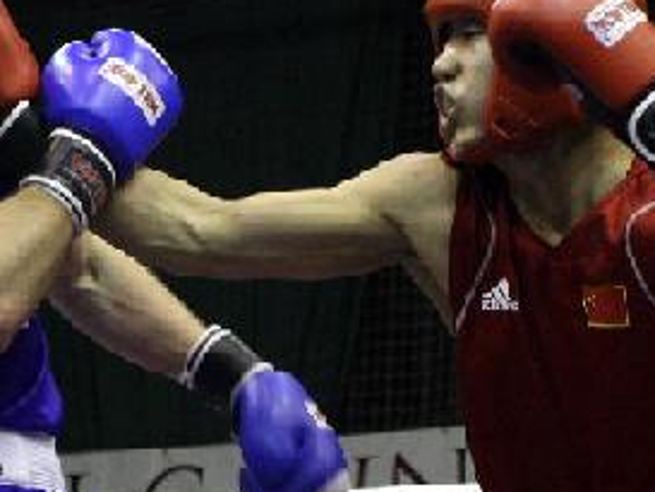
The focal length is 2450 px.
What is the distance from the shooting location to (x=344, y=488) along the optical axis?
254 centimetres

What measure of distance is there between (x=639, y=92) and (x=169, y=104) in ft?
1.71

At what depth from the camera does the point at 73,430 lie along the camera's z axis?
30.4 ft

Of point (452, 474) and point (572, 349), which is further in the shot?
point (452, 474)

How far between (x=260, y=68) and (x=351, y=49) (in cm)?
40

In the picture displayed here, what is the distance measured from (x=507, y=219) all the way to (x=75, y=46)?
0.52 meters

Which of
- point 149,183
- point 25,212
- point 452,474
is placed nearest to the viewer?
point 25,212

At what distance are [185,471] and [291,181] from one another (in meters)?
1.16

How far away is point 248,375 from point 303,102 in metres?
6.59

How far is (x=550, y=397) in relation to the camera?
104 inches

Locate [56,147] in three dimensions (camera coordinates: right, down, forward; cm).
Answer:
(-28, -10, 252)

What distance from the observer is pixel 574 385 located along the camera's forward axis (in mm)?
2641

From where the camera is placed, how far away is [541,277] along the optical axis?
2680 millimetres

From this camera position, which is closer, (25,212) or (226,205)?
(25,212)

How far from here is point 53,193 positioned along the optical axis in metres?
2.46

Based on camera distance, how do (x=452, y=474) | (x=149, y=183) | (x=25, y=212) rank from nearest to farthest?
1. (x=25, y=212)
2. (x=149, y=183)
3. (x=452, y=474)

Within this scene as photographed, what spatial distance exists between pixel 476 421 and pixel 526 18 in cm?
47

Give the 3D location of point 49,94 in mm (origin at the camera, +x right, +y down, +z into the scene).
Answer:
(-292, -159, 2587)

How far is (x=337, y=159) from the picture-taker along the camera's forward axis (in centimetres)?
896

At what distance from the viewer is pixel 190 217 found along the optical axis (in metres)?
2.84

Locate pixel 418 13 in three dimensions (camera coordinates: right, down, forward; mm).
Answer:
(335, -853, 9023)

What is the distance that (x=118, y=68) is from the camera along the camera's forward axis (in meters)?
2.61

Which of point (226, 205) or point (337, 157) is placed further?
point (337, 157)
